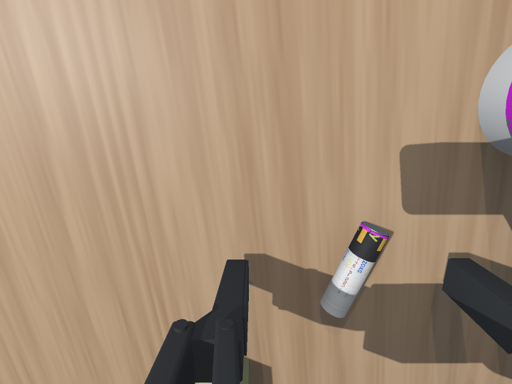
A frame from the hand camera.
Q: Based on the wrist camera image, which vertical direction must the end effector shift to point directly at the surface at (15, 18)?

up

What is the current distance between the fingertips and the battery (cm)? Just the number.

0.5

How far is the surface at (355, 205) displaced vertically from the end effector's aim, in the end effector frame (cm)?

3.2 up

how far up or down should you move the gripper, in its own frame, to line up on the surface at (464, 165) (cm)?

5.3 up

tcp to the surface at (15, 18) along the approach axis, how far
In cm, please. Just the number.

1.3

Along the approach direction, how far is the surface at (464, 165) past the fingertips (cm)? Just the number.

1.2

